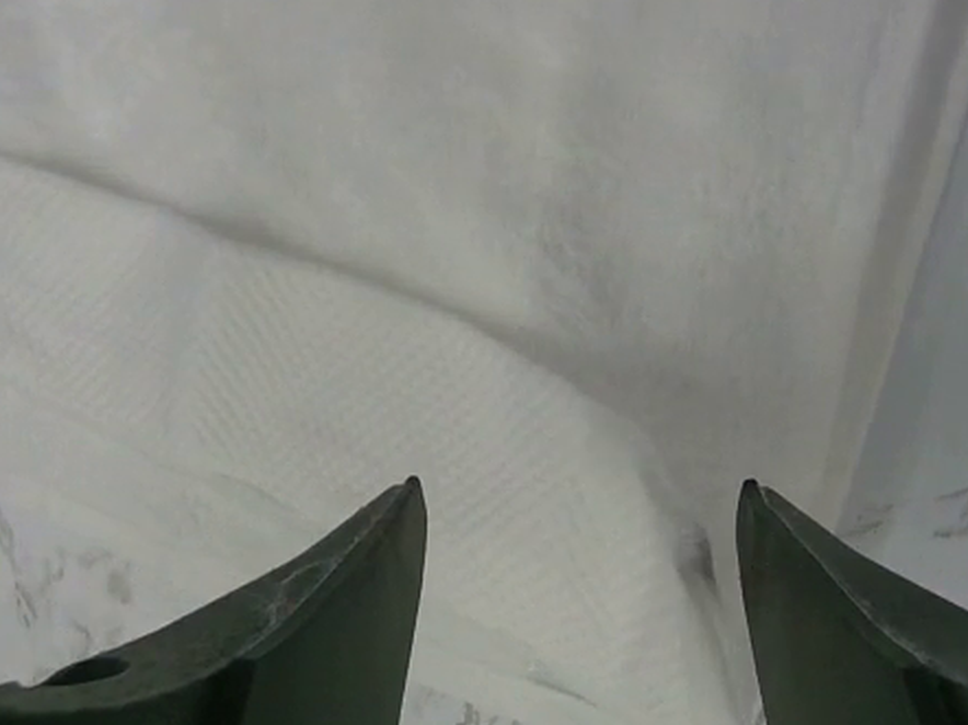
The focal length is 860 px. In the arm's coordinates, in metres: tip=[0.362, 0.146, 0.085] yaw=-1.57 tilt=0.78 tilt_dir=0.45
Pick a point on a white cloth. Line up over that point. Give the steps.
White cloth: at (513, 185)
Where the gripper would land: (696, 423)
Offset right in the image ~ -0.049 m
Offset up in the image ~ 0.059 m
Image right, in the arm's axes = (cos(yaw), sin(yaw)) = (cos(-1.57), sin(-1.57)) = (0.001, -1.000)
Image up, in the arm's axes = (-sin(yaw), cos(yaw)) = (1.000, 0.001)
Move = offset right * image right + offset up * image up = -0.049 * (0.001, -1.000) + 0.059 * (1.000, 0.001) = (0.059, 0.049) m
Target = tip + move = (0.362, 0.146) + (0.059, 0.049) = (0.421, 0.195) m
Distance to move = sqrt(0.059**2 + 0.049**2) = 0.077 m
Lined up already (within 0.02 m)? 0.077 >= 0.02, so no
